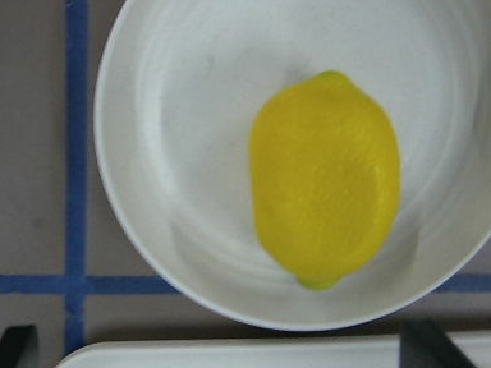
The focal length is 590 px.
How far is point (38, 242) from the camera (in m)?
0.288
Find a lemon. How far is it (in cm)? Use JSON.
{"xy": [324, 150], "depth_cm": 24.2}
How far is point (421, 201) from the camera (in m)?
0.290
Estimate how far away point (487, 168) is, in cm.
27.9
